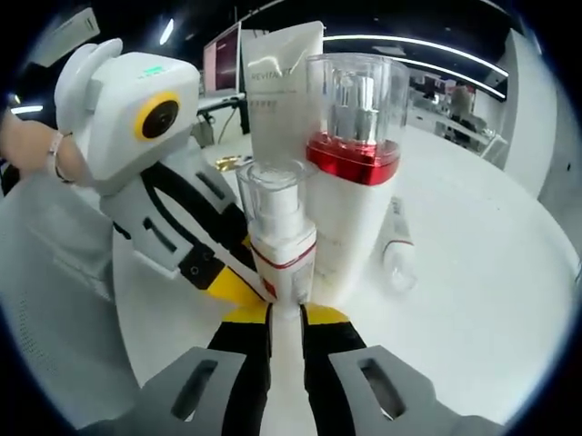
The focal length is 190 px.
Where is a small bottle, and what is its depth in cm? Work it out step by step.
Position in the image: (282, 233)
Edges: (250, 242), (315, 234)
Size in the image = sqrt((315 - 250)**2 + (242 - 234)**2) = 65 px
Physical size ~ 3.0 cm
Depth = focal length * physical size / size in the image = 190 * 3.0 / 65 = 8.8 cm
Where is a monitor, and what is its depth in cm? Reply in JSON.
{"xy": [216, 61], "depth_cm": 47.0}
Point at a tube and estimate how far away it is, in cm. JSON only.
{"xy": [274, 58], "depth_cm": 7.5}
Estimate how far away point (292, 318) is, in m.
0.139
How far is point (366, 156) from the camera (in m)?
0.066
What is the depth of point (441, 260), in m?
0.169
